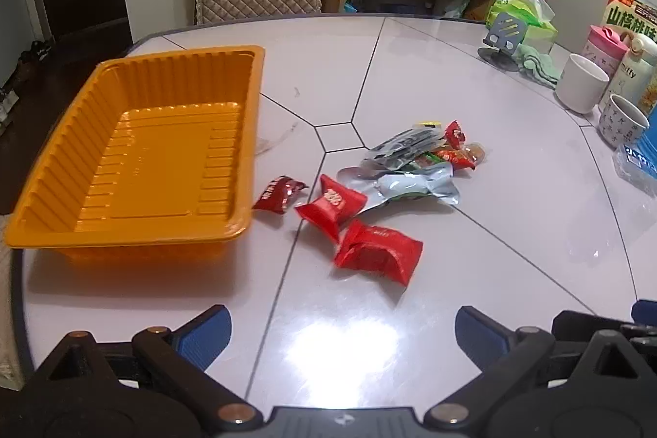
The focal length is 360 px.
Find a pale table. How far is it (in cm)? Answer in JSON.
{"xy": [523, 214], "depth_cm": 36.1}
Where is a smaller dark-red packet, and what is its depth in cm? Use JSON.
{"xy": [277, 194], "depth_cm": 31.8}
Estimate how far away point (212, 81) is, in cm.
39.2
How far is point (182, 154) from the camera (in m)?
0.355
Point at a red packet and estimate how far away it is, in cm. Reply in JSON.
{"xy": [379, 250], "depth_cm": 27.6}
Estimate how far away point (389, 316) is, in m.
0.277
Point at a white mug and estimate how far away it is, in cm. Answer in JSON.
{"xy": [582, 83], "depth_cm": 48.0}
